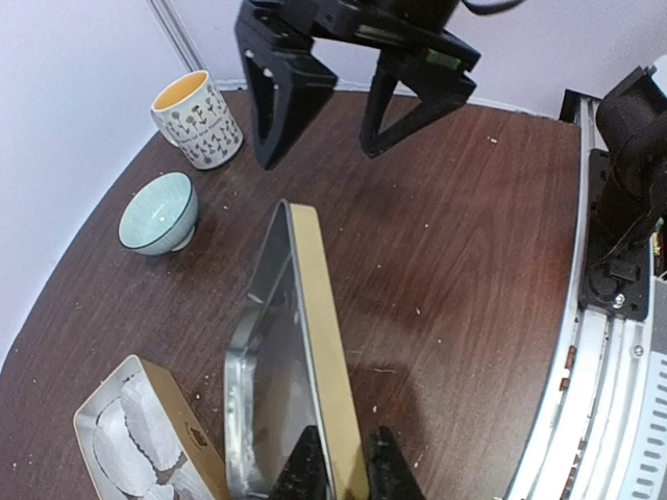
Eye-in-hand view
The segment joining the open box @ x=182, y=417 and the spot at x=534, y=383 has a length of 29cm.
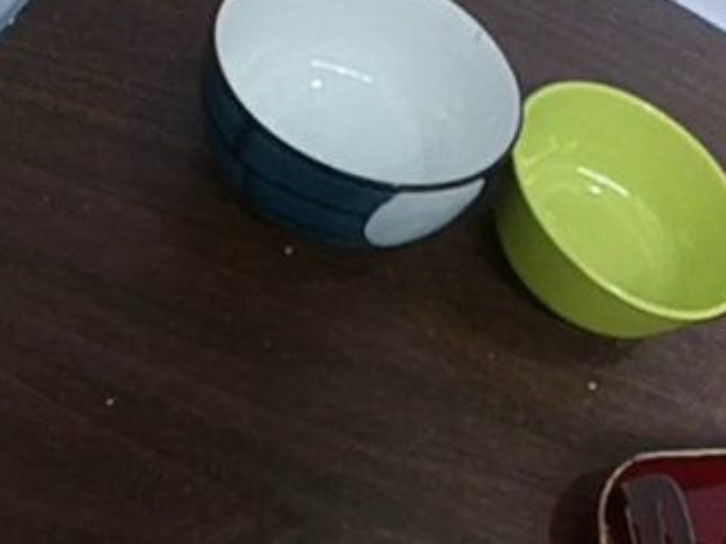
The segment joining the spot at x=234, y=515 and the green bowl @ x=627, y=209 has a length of 22cm.
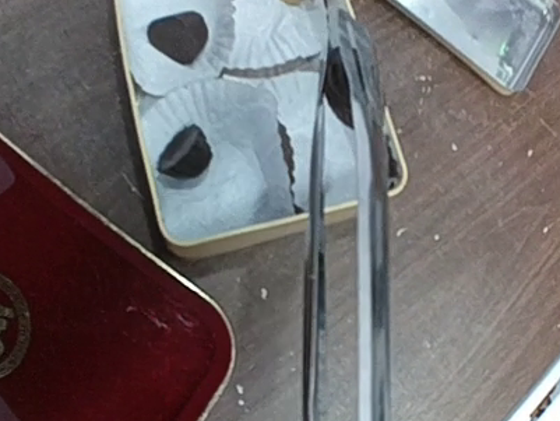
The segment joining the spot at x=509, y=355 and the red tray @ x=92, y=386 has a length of 24cm.
